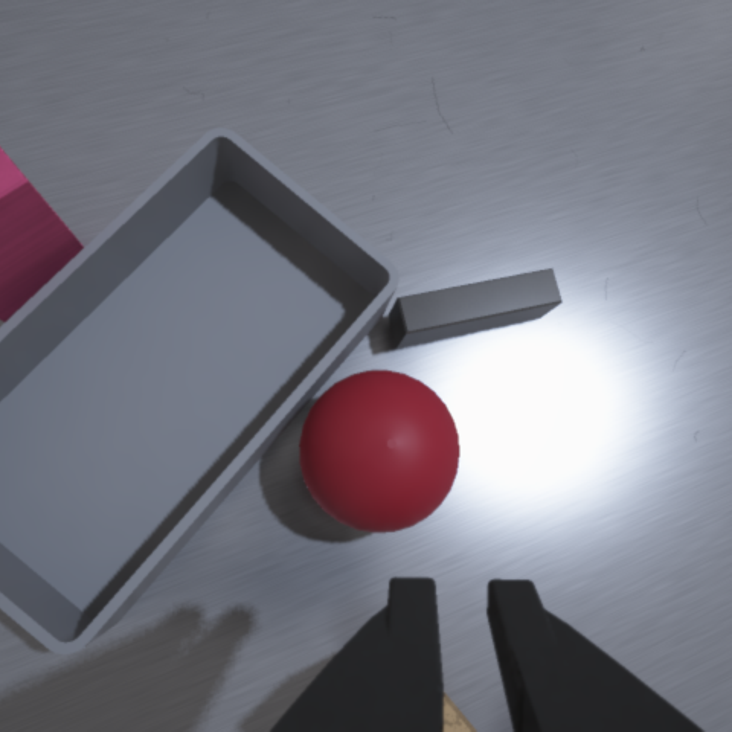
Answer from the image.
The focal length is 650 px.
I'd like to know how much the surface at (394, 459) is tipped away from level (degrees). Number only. 9
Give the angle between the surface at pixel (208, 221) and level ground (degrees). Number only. 0
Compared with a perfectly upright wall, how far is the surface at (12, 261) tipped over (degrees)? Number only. 0
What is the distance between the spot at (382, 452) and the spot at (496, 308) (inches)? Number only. 3.2
